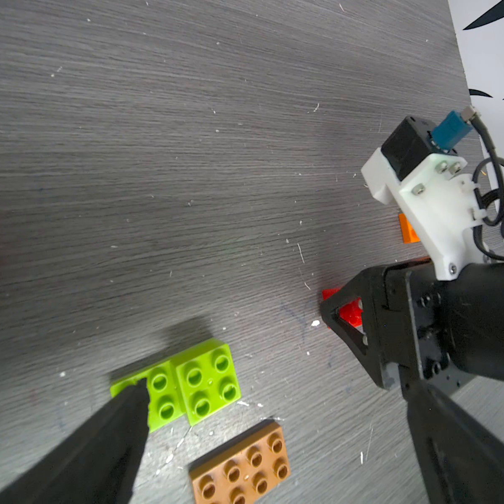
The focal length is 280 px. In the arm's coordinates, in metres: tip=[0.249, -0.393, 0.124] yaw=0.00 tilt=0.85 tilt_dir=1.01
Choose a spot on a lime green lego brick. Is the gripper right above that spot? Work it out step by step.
Lime green lego brick: pixel (203, 364)
Spot straight below the gripper: (202, 366)
Offset right in the picture ≈ 0.001 m
Offset up in the picture ≈ 0.000 m
Picture right, in the arm's axes = (cos(yaw), sin(yaw)) = (cos(0.00), sin(0.00)) = (1.000, 0.000)
Picture up, in the arm's axes = (-sin(yaw), cos(yaw)) = (0.000, 1.000)
Move = offset right × picture right + offset up × picture up = 0.001 × (1.000, 0.000) + 0.000 × (0.000, 1.000) = (0.001, 0.000) m
Goal = tip + move = (0.249, -0.393) + (0.001, 0.000) = (0.250, -0.393) m
Length of the move = √(0.001² + 0.000²) = 0.001 m
Lined up (within 0.02 m)? 0.001 < 0.02, so yes
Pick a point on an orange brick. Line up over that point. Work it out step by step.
Orange brick: pixel (245, 471)
Spot straight below the gripper: (202, 366)
Offset right in the picture ≈ 0.039 m
Offset up in the picture ≈ -0.067 m
Picture right, in the arm's axes = (cos(yaw), sin(yaw)) = (cos(0.00), sin(0.00)) = (1.000, 0.000)
Picture up, in the arm's axes = (-sin(yaw), cos(yaw)) = (0.000, 1.000)
Move = offset right × picture right + offset up × picture up = 0.039 × (1.000, 0.000) + (-0.067) × (0.000, 1.000) = (0.039, -0.067) m
Goal = tip + move = (0.249, -0.393) + (0.039, -0.067) = (0.288, -0.460) m
Length of the move = √(0.039² + (-0.067)²) = 0.078 m
Lined up already (within 0.02 m)? 0.078 ≥ 0.02, so no
